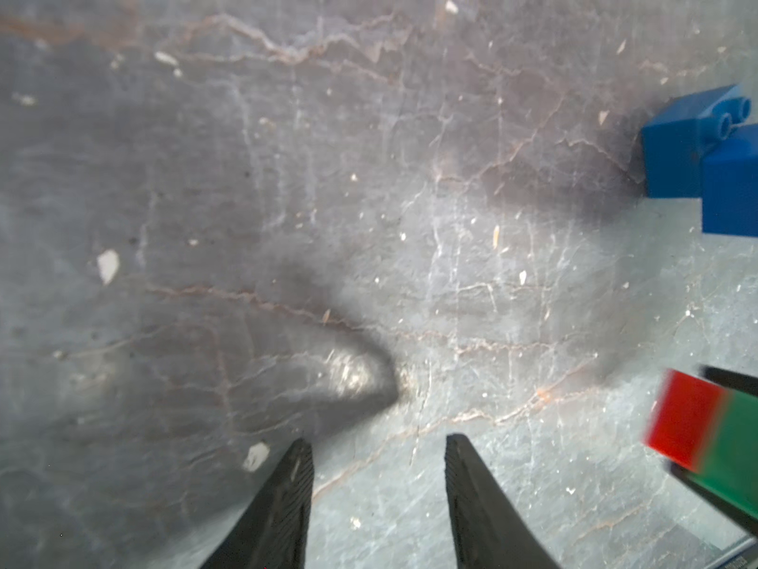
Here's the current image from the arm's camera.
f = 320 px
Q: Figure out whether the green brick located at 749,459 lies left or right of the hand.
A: Easy: right.
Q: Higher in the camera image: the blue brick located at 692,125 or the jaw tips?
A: In the camera image, the blue brick located at 692,125 appears higher than the jaw tips.
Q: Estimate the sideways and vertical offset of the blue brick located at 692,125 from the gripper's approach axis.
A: You'd move 12.2 cm right and 8.2 cm up.
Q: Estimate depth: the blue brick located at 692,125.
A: Looks like 12.2 cm.
